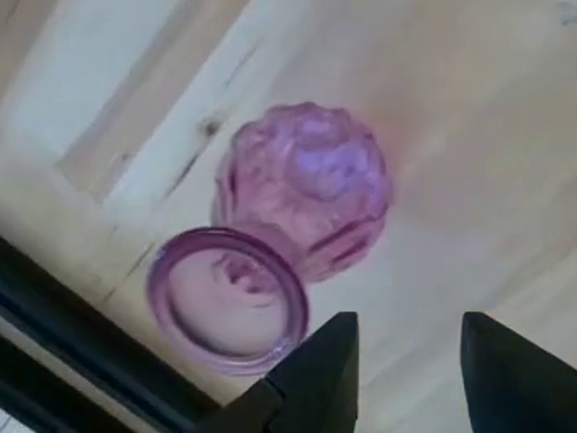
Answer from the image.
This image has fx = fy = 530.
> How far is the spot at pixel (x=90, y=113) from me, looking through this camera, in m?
0.237 metres
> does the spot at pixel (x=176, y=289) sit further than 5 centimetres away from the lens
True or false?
true
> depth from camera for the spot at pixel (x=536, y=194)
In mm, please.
198 millimetres
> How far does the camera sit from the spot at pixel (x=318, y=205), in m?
0.155 metres
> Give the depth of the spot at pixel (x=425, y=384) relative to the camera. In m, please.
0.244 metres
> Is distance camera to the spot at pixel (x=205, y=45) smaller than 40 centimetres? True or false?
true
